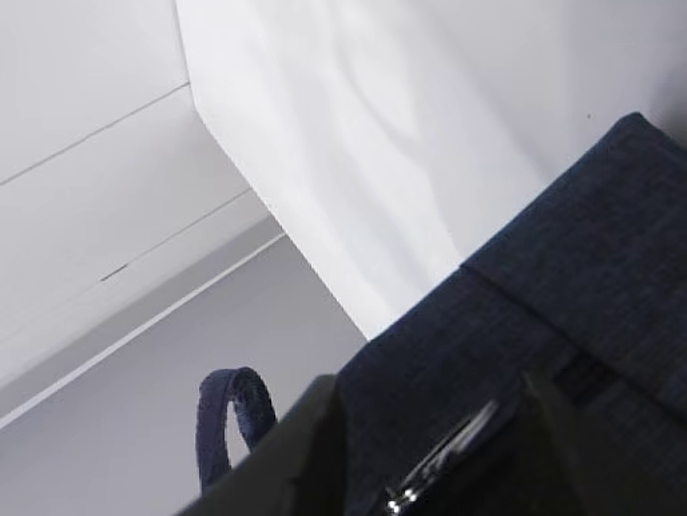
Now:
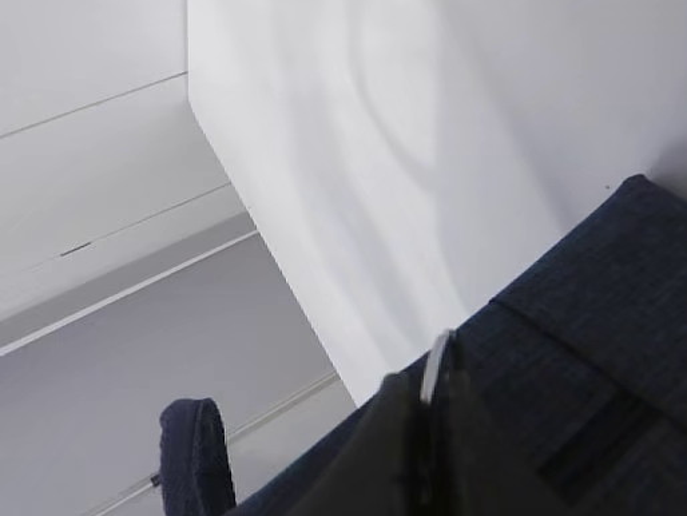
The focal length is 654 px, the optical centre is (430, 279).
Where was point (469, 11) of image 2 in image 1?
out of view
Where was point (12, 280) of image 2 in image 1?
[62, 311]
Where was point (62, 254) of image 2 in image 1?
[104, 280]
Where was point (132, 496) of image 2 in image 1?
hidden
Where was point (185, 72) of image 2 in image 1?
[187, 83]
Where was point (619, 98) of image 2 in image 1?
[605, 34]
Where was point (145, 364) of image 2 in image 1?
[200, 373]
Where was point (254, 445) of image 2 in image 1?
hidden
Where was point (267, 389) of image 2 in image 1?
hidden
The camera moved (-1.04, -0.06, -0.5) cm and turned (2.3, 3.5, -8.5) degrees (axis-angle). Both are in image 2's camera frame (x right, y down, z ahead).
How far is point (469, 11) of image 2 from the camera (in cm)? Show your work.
Match in image 1: out of view, so can't triangulate
Depth ≈ 26.7 cm
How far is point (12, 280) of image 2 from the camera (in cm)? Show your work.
Match in image 1: (62, 311)
Lens distortion: small
With the camera's turn undone = (62, 311) rotated by (-2.3, -3.5, 8.5) degrees = (4, 279)
Disparity in x = 4 − 12 = -8 px, too small to triangulate
Depth ≈ 97.1 cm
